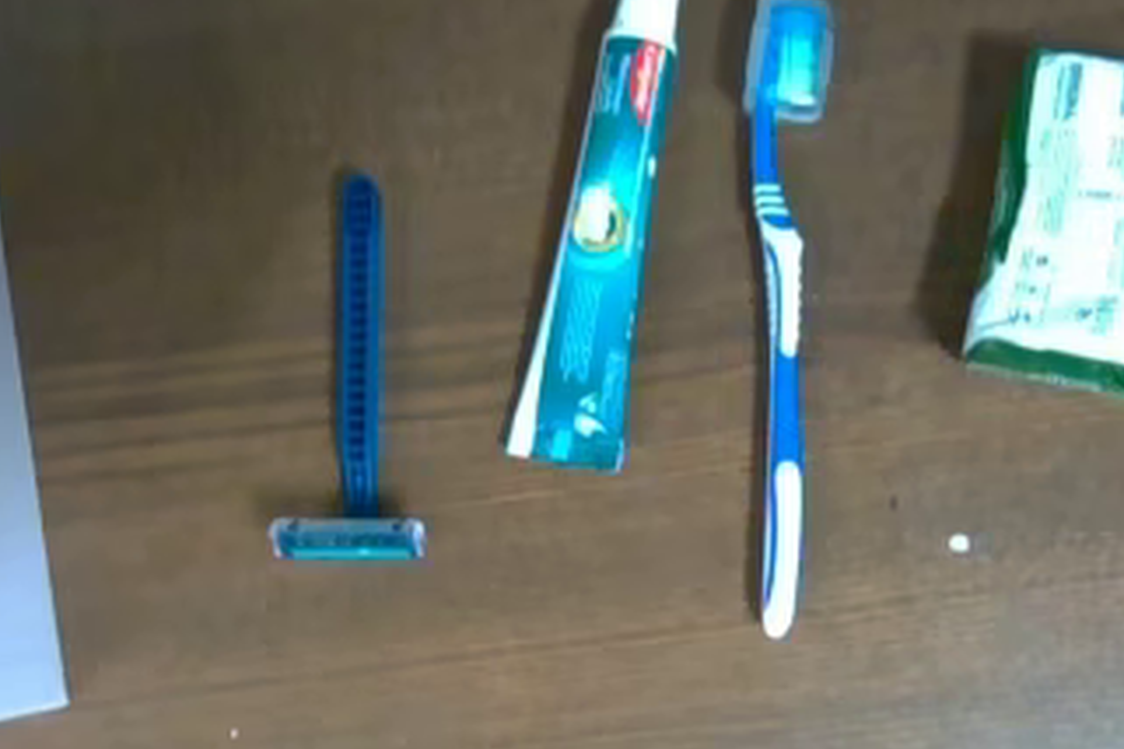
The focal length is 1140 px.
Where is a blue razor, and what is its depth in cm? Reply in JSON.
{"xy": [372, 537], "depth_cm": 32.7}
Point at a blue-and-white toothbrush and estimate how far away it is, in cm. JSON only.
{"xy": [793, 33], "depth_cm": 33.2}
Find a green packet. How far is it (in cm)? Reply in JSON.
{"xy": [1080, 320], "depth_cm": 30.2}
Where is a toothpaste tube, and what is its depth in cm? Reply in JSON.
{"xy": [569, 421], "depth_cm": 33.1}
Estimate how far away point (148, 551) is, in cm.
34.6
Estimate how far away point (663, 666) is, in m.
0.333
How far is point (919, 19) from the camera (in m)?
0.345
